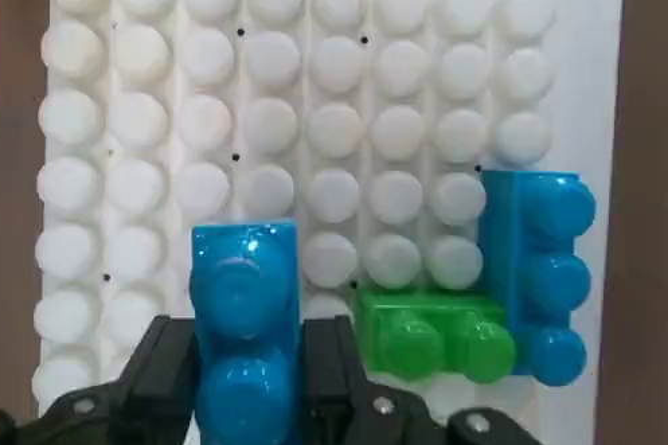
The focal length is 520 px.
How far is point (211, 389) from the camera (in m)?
0.119
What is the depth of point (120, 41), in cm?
24.2
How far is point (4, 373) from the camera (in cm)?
28.1
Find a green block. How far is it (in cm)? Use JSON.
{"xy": [417, 335], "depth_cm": 21.7}
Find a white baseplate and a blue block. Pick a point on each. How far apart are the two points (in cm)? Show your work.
White baseplate: at (297, 32), depth ≈ 25.1 cm
Blue block: at (536, 214), depth ≈ 22.4 cm
Gap across the image ≈ 13.4 cm
Depth gap = 25.1 - 22.4 = 2.7 cm
Distance = √(gap across the image² + depth gap²) = √(13.4² + 2.7²) = 13.7 cm
